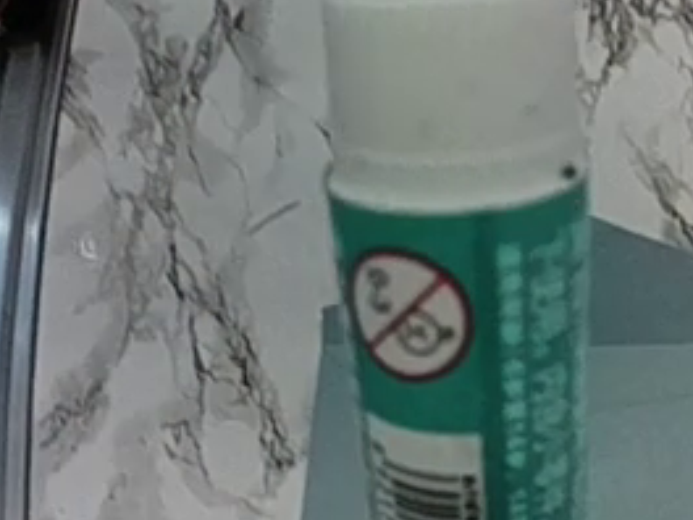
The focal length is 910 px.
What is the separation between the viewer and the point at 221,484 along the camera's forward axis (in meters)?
0.370

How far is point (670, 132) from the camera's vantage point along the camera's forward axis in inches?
16.00

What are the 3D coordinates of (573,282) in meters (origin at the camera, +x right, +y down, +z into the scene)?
(0.016, 0.002, 0.062)

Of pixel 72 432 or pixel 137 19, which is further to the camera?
pixel 137 19

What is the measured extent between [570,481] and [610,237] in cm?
32.1

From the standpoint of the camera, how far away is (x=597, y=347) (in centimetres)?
36.6

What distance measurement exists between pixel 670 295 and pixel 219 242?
0.206 m

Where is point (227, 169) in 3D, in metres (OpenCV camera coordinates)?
(-0.059, -0.044, 0.446)

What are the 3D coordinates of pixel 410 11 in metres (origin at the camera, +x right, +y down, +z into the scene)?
(0.004, -0.015, 0.054)

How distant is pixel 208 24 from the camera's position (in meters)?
0.497

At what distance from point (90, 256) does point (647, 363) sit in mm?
265

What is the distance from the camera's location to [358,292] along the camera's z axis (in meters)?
0.064

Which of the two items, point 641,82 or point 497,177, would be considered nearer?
point 497,177

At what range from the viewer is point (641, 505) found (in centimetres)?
33.1

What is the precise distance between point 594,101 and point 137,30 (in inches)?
10.33

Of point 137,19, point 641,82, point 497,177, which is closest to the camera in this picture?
point 497,177

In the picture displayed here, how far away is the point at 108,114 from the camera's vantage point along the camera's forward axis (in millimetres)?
480

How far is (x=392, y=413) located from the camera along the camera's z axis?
6.6 centimetres

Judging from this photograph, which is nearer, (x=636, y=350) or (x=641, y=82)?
(x=636, y=350)

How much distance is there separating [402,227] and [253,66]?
431 mm

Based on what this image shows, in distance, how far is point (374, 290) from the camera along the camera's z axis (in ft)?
0.205

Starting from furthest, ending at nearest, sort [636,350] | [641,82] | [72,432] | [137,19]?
1. [137,19]
2. [641,82]
3. [72,432]
4. [636,350]

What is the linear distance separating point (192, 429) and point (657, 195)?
23.0cm
